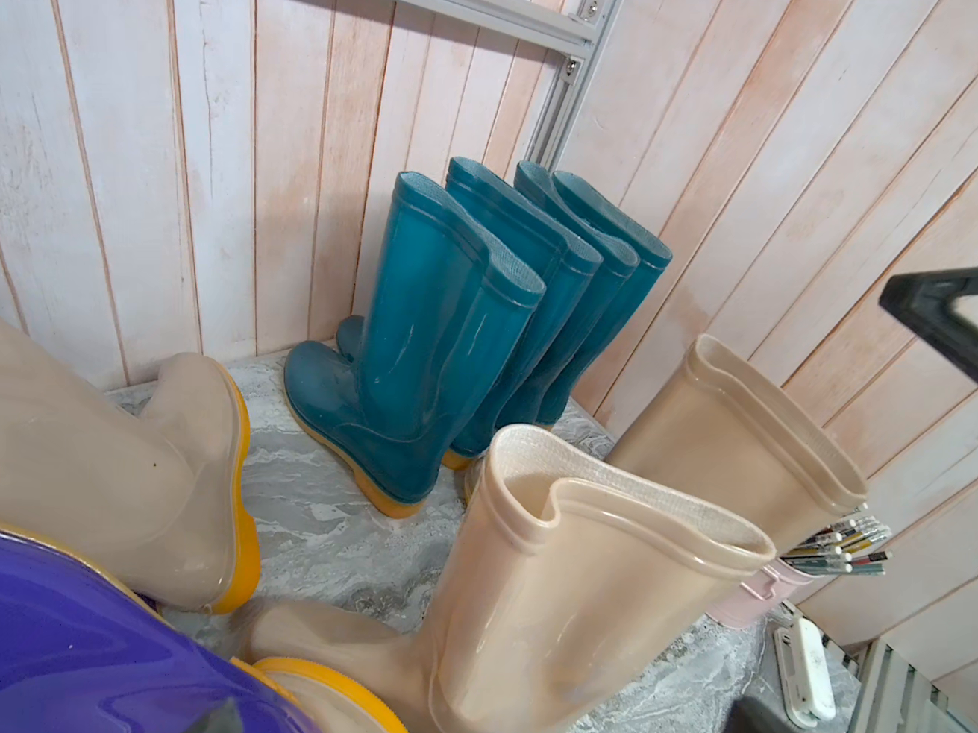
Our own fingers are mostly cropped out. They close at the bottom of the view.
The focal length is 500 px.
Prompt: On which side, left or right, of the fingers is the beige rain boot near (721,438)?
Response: right

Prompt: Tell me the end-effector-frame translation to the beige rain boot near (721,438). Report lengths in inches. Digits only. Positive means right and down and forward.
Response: [6.7, 2.9, 10.1]

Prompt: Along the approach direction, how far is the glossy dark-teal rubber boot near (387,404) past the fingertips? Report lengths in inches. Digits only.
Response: 14.2

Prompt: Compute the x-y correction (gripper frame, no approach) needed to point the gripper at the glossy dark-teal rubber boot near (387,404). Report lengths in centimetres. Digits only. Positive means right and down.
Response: [-8.7, 9.4]

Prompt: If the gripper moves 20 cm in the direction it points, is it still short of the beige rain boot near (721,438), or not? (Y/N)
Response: Y

